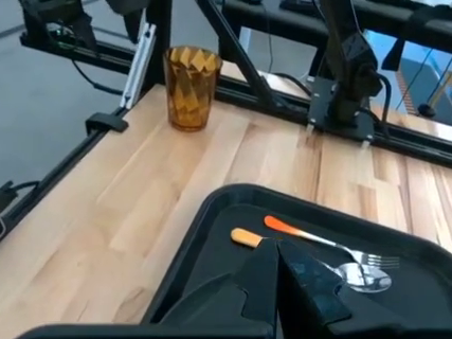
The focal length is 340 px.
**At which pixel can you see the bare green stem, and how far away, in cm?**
no bare green stem visible

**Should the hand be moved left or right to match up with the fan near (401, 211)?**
no fan in this image

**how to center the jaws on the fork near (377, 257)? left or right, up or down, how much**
16.2 centimeters right and 18.1 centimeters down

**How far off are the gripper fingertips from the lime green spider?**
not in the image

